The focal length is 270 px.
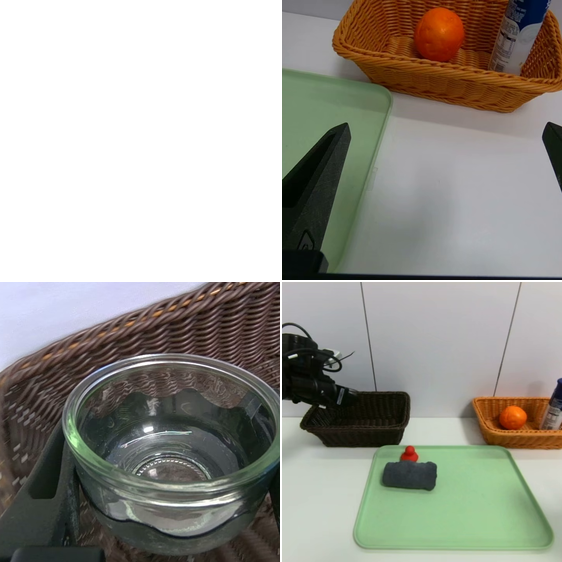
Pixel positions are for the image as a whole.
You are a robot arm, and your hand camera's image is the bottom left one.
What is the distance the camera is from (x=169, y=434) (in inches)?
5.39

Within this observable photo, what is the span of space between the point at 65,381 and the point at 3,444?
62 mm

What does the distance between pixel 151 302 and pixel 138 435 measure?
3.97 inches

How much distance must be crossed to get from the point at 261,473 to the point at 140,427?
6.7 cm

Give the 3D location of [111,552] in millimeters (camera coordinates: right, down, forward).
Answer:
(-23, 106, 218)

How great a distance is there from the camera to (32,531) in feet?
0.230

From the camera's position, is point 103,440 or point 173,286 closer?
point 103,440

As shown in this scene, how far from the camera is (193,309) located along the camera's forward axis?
178mm

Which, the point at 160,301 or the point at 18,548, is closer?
the point at 18,548

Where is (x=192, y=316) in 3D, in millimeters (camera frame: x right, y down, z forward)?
(36, -73, 185)

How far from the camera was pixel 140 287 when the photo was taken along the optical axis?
6.71 inches

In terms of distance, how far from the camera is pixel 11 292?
14.6 cm

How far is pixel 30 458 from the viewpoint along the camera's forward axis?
0.187m

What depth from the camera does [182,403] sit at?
0.436ft

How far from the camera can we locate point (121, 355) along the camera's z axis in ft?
0.645

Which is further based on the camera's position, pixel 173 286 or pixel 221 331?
pixel 221 331

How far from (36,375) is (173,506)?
14.8 centimetres
